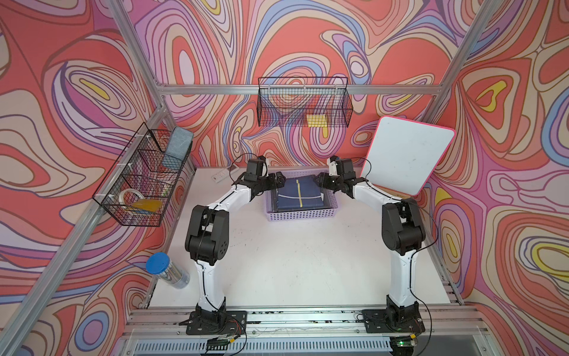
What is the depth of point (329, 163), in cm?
95.1
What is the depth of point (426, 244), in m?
0.957
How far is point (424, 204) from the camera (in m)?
1.061
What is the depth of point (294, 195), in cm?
103.0
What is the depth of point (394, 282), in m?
0.645
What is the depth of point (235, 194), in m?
0.657
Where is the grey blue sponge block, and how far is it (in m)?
(180, 140), 0.822 m
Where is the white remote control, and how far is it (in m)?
(219, 176), 1.163 m
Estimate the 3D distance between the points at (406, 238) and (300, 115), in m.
0.706
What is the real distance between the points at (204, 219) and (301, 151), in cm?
74.3
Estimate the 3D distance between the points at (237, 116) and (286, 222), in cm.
55.1
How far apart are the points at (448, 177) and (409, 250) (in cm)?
49.8
